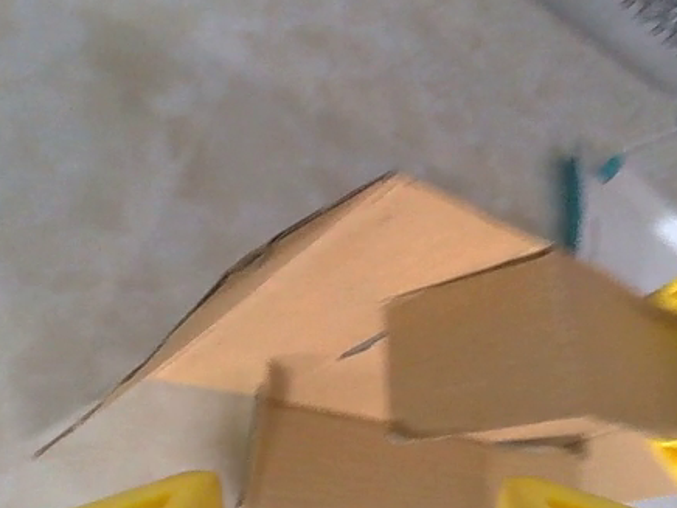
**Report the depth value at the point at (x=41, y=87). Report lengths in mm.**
247 millimetres

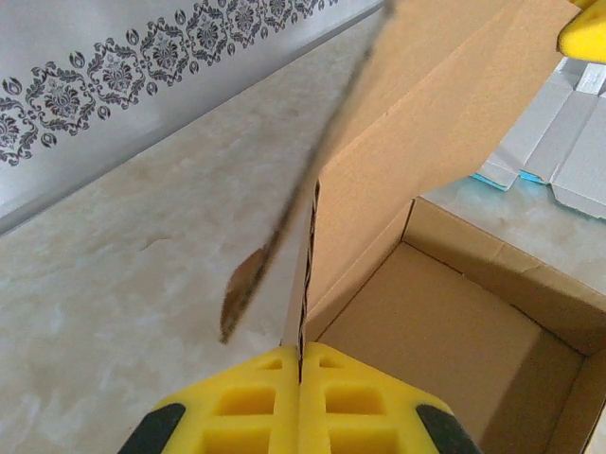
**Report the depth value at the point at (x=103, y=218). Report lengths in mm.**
349 millimetres

